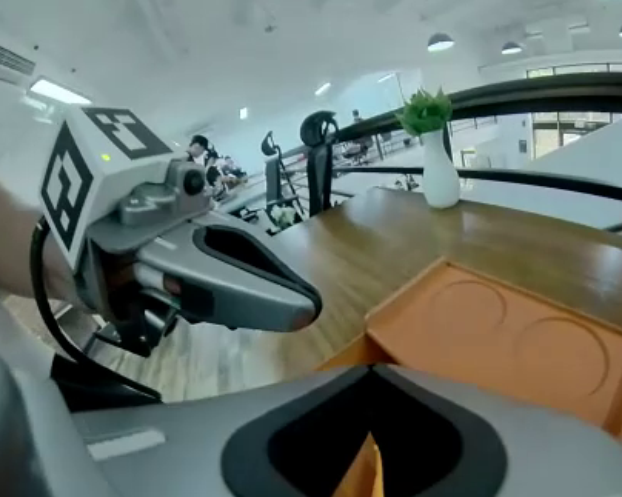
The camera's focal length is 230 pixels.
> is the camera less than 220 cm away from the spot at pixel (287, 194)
Yes.
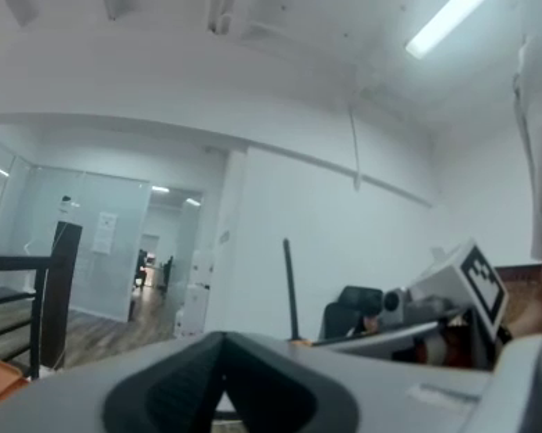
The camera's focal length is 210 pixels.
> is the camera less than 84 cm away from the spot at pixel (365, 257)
No.
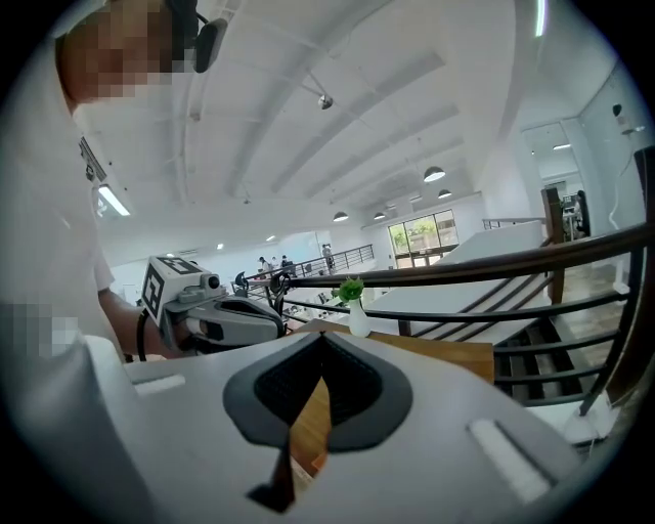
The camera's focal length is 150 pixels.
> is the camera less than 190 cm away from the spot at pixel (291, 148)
No.
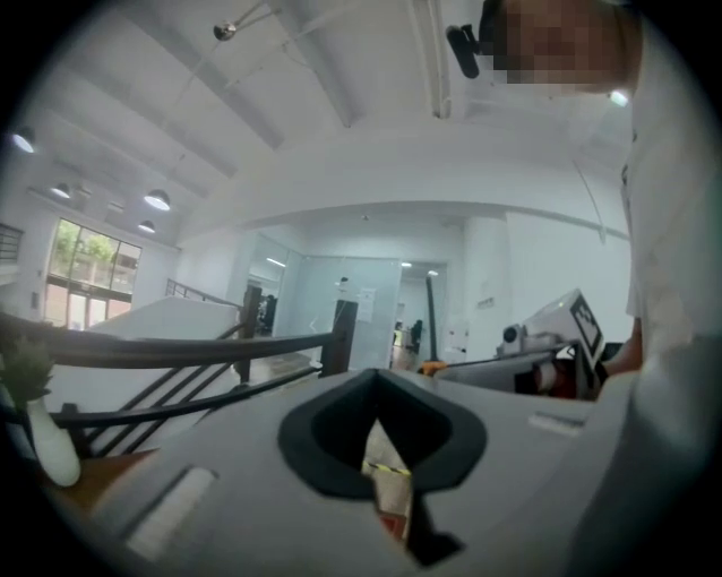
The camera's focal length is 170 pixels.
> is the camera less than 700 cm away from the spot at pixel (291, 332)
Yes.
